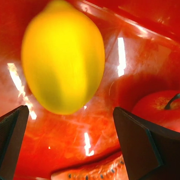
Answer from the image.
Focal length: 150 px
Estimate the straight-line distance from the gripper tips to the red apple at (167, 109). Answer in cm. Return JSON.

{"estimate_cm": 9.3}

